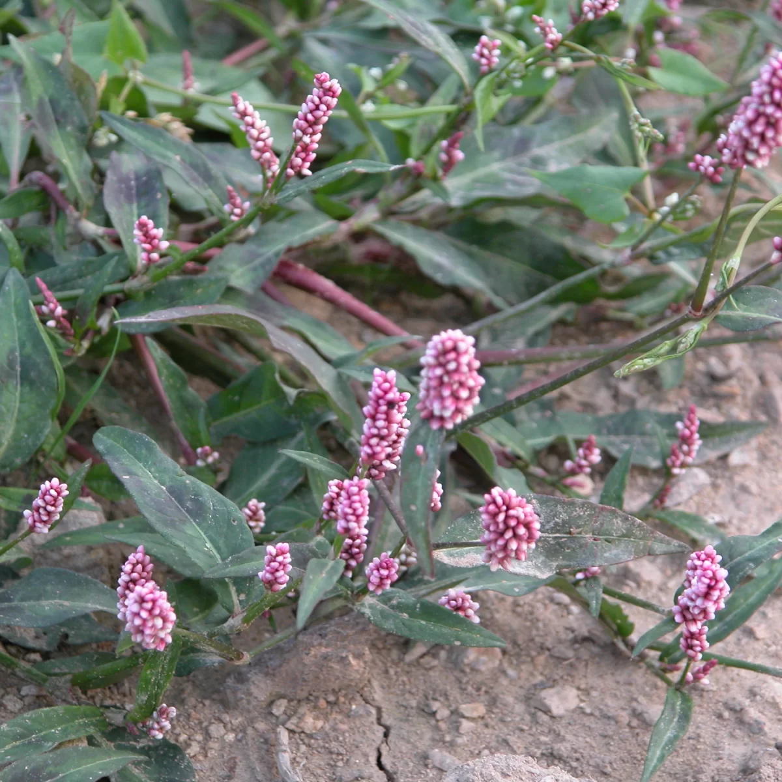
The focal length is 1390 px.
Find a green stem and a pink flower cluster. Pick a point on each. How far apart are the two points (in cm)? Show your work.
Green stem: pixel (715, 247), depth ≈ 25.8 cm
Pink flower cluster: pixel (700, 599), depth ≈ 27.2 cm
Difference across the image ≈ 6.7 cm
Depth difference = 27.2 − 25.8 = 1.4 cm
Distance = √(difference across the image² + depth difference²) = √(6.7² + 1.4²) = 6.8 cm
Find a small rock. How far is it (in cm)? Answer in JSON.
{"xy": [556, 700], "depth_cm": 30.5}
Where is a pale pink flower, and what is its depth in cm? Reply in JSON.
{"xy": [384, 425], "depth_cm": 24.3}
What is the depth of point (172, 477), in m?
0.280
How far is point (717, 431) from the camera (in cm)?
37.2
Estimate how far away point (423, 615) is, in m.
0.279
